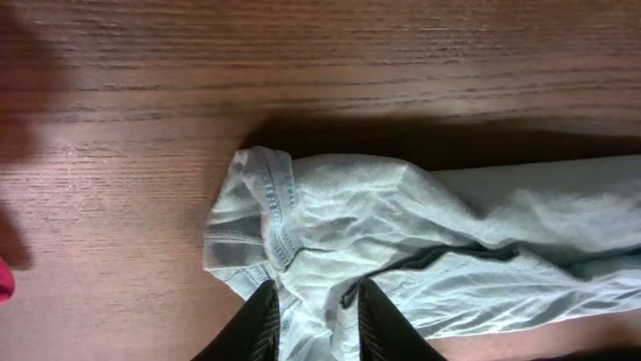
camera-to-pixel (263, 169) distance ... 114 mm
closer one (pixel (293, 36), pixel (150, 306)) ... pixel (293, 36)
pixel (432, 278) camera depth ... 177 mm
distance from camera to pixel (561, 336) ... 344 mm
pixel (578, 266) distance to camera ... 169 mm
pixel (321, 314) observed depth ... 196 mm
